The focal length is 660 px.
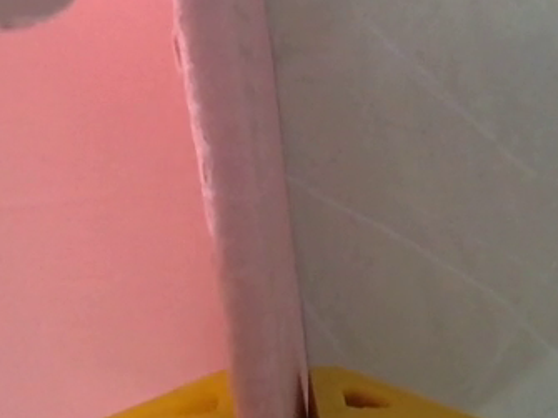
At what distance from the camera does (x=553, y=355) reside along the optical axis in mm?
98

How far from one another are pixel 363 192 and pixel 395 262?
0.039 ft

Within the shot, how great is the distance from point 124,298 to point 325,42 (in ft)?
0.188

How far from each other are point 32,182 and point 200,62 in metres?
0.070

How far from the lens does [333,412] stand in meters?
0.078

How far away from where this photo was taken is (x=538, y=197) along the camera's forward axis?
0.095 meters

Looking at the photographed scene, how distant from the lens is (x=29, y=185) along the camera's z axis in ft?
0.393

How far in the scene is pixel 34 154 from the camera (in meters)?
0.119

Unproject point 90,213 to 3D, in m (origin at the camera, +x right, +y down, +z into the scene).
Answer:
(-0.034, 0.001, 0.118)

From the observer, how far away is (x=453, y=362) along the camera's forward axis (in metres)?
0.103

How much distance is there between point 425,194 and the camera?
10.0 centimetres

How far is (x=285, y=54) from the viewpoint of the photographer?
0.338ft

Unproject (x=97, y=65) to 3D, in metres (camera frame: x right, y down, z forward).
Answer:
(-0.032, -0.025, 0.113)

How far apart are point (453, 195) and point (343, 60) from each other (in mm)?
27

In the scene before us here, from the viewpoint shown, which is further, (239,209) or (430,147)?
(430,147)

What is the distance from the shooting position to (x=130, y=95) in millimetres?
112

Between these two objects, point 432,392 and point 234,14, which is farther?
point 432,392

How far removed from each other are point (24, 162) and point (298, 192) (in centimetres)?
5.2

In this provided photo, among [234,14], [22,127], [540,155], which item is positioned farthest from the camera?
[22,127]

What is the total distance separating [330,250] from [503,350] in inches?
1.18

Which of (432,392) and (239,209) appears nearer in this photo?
(239,209)

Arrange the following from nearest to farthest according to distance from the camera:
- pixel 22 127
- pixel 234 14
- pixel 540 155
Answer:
1. pixel 234 14
2. pixel 540 155
3. pixel 22 127

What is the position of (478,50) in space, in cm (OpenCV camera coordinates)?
(2.9, -2.3, 9.5)
